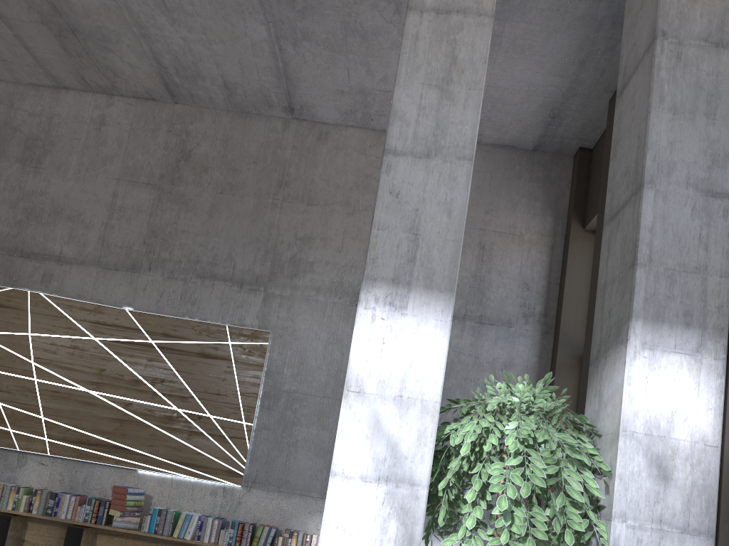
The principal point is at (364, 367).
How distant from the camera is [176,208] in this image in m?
6.40

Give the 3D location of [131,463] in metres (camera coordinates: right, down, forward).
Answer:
(-2.21, 0.92, 5.93)

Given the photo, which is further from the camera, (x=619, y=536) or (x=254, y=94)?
(x=254, y=94)

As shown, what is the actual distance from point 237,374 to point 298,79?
2.85m

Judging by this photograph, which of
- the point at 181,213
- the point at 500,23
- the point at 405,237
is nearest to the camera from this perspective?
the point at 405,237

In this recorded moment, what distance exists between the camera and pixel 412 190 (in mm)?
2751

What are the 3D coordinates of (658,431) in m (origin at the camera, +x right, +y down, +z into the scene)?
(1.20, 0.26, 2.54)

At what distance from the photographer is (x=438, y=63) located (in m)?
2.85

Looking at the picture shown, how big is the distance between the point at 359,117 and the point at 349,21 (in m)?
1.36

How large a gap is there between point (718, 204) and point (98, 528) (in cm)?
559

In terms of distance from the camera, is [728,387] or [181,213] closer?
[728,387]

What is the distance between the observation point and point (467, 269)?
6.22 m

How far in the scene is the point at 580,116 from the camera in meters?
5.73

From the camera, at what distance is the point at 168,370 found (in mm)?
6093

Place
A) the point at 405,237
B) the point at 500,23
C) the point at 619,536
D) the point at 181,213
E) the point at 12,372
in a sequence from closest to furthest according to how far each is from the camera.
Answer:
the point at 619,536 < the point at 405,237 < the point at 500,23 < the point at 12,372 < the point at 181,213

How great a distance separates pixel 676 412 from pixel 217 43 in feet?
16.3

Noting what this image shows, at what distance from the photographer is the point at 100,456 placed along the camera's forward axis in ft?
19.5

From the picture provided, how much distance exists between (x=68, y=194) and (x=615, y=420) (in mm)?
5979

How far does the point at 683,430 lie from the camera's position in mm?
2542

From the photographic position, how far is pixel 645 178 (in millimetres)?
2729

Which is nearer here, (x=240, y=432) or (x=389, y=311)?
(x=389, y=311)

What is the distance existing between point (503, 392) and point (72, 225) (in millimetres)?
5403

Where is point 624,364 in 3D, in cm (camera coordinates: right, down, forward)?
(109, -1, 261)
